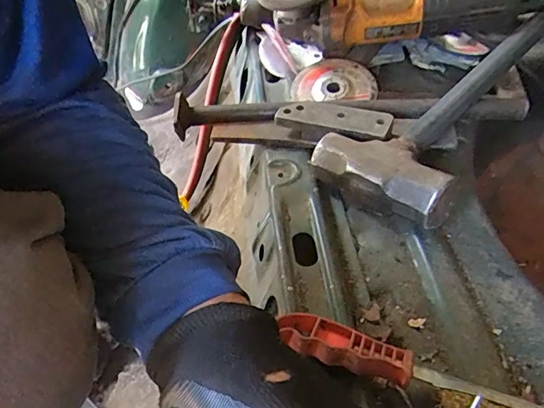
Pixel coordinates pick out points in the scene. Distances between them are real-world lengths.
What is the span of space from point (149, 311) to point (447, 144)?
1.169 feet

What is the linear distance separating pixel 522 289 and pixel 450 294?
5.4 centimetres

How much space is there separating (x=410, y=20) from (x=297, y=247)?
306 mm

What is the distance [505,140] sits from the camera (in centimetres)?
62.7

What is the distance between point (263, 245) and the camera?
1.472 feet

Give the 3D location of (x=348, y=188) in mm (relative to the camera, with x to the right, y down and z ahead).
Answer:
(69, -13, 434)

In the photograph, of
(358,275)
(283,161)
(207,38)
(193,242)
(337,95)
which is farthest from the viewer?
(207,38)

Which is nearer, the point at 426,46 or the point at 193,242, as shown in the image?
the point at 193,242

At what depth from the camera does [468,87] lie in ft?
1.544

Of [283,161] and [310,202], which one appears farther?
[283,161]

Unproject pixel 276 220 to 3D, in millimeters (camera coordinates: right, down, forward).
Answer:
(4, 16, 438)

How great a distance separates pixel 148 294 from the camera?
0.245m

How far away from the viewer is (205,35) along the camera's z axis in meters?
0.915

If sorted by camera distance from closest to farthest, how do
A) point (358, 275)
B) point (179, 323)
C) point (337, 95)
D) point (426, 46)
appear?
point (179, 323) < point (358, 275) < point (337, 95) < point (426, 46)

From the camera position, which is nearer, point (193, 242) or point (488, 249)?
point (193, 242)

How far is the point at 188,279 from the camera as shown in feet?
0.801

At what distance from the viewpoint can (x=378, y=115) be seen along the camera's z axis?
1.574 feet

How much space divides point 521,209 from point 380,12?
0.973 feet

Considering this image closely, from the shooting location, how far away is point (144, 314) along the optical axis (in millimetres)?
243

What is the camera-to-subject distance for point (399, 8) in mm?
541

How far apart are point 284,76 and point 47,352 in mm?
505

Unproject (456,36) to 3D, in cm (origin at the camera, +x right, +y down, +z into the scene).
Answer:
(22.8, -20.8, 61.3)

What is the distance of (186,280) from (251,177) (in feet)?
1.019
